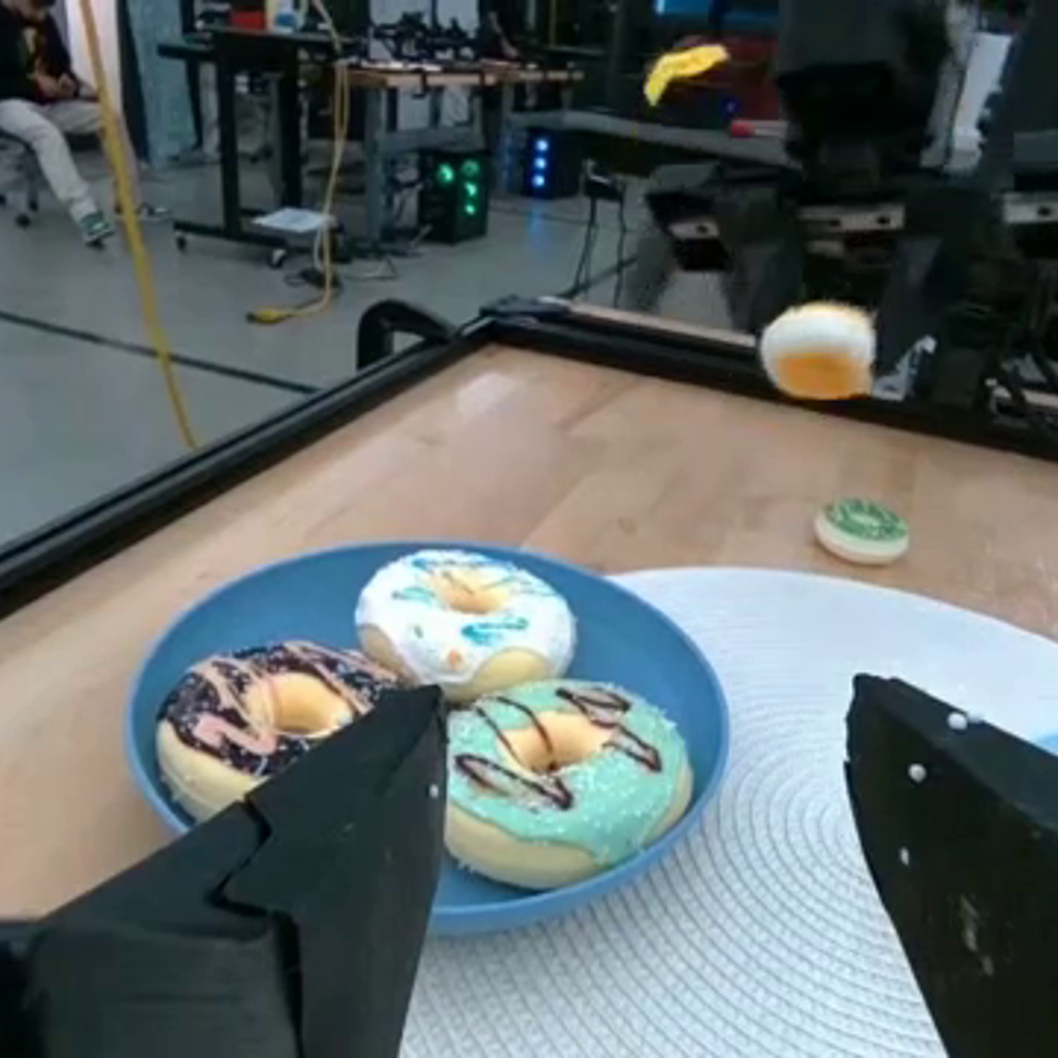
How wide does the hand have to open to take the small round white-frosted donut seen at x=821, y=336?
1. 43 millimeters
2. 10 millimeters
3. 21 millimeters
1
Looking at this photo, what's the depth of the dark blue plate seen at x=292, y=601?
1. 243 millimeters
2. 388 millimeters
2
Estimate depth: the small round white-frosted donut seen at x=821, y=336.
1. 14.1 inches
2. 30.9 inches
1
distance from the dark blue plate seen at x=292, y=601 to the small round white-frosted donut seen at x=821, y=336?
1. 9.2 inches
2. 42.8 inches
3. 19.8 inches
1
